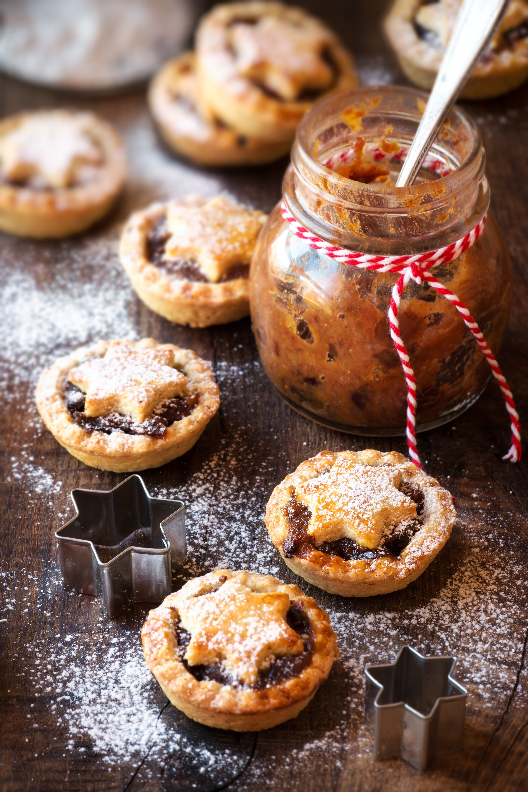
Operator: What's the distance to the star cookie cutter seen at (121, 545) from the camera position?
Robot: 41.8 cm
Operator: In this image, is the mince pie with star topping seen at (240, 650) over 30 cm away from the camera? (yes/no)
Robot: yes
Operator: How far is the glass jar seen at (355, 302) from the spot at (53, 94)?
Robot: 29.4 cm
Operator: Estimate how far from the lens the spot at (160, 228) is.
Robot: 49.6 cm
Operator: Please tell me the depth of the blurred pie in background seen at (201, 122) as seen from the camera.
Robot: 56.5 cm
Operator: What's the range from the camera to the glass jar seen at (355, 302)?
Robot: 40.5 cm
